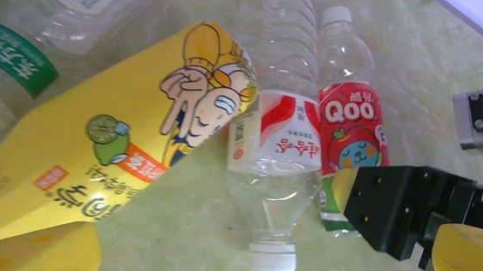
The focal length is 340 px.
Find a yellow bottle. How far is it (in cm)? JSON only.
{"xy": [86, 150], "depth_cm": 15.4}
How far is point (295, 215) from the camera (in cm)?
23.4
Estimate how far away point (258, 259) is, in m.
0.222
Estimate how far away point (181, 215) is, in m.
0.234
